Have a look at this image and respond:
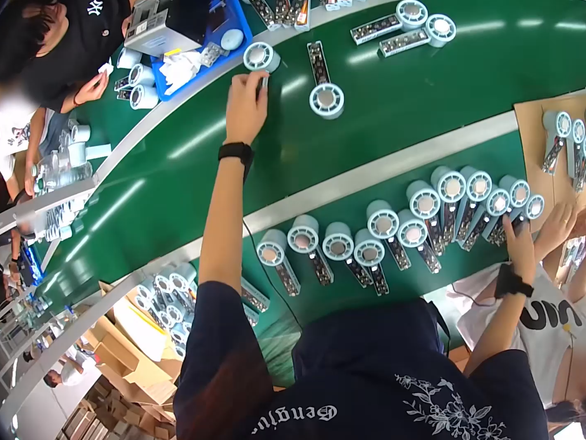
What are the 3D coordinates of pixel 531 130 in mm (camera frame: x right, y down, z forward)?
(507, -197, 334)

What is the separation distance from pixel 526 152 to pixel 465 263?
0.972 feet

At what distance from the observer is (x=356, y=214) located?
0.495 m

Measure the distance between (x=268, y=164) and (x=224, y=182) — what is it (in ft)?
0.613

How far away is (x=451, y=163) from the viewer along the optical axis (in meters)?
0.411

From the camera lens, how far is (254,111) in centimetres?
40.1

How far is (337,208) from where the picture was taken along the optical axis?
0.503 metres

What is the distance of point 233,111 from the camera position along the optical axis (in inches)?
15.83

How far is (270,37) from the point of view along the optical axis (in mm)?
421

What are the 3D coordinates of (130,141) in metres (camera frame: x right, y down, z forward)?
(-0.443, -0.202, 0.549)

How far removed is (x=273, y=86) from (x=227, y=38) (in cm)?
15.7

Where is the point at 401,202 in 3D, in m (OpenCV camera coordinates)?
(0.211, -0.034, 0.461)

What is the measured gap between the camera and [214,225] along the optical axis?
369 mm

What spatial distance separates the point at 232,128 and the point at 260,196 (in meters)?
0.203

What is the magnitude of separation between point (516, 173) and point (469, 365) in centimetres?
41.0

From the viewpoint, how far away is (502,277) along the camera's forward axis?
1.145ft

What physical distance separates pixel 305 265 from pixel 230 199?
23.3 centimetres

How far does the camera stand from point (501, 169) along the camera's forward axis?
15.10 inches
